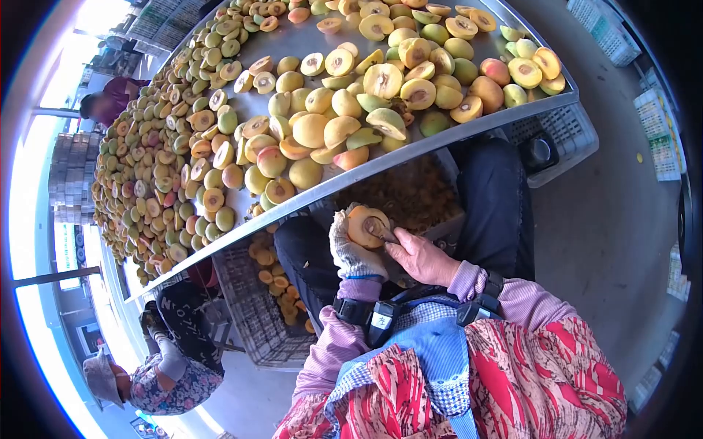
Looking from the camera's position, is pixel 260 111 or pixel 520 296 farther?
pixel 260 111

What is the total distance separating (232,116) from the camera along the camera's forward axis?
449 millimetres

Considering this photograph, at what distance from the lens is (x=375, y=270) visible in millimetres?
324

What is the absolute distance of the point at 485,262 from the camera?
314 mm

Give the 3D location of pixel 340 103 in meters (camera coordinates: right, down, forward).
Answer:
(-0.022, -0.197, 0.325)

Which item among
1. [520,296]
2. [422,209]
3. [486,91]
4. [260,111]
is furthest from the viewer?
[422,209]

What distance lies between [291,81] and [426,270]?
44.8cm

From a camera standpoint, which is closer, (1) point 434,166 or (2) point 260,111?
(2) point 260,111

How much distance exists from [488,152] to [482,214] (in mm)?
100

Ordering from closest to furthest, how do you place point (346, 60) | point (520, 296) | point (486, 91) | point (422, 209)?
point (520, 296) → point (486, 91) → point (346, 60) → point (422, 209)

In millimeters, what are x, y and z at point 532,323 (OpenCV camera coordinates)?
(242, 134, 211)

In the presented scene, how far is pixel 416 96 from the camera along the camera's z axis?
0.30 m

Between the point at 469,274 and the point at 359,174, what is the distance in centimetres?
21.8

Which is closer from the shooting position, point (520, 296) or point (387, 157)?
point (520, 296)

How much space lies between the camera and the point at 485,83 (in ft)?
0.90

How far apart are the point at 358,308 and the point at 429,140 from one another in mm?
268

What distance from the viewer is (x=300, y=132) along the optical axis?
351 mm

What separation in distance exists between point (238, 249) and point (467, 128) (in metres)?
0.87

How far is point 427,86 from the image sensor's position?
0.938ft

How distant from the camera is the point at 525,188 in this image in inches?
10.73

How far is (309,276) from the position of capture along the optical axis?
1.248ft

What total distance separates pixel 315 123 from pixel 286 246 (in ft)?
0.72

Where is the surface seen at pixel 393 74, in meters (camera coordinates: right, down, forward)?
(0.063, -0.241, 0.297)
